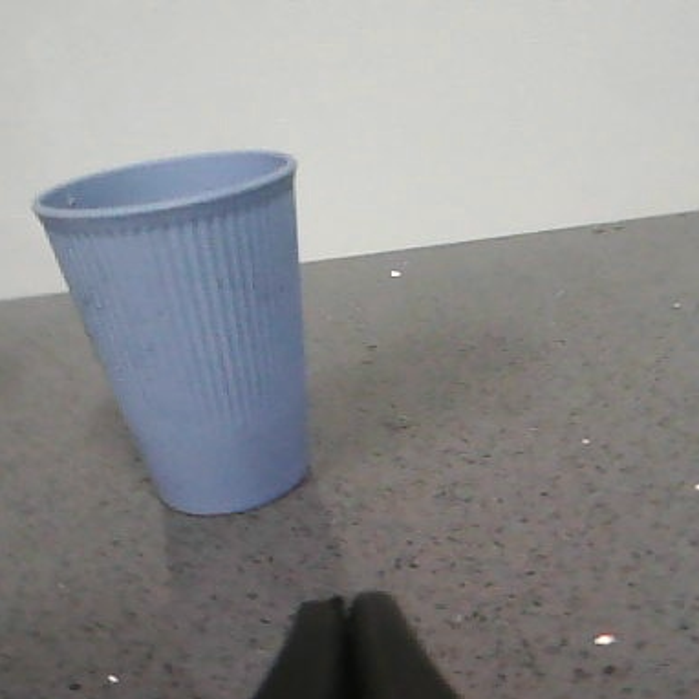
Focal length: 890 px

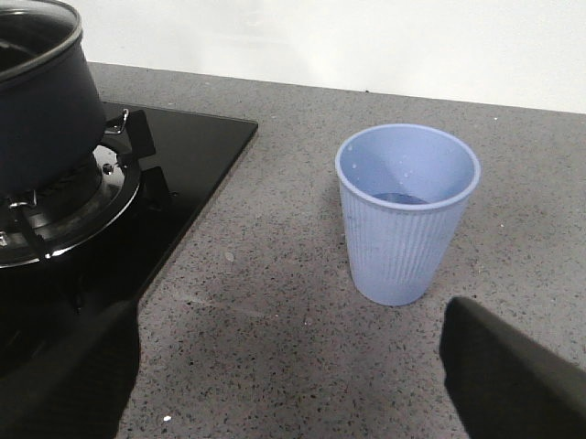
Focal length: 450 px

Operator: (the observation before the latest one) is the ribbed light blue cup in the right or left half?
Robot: left
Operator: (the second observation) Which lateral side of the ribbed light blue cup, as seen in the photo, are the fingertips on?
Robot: left
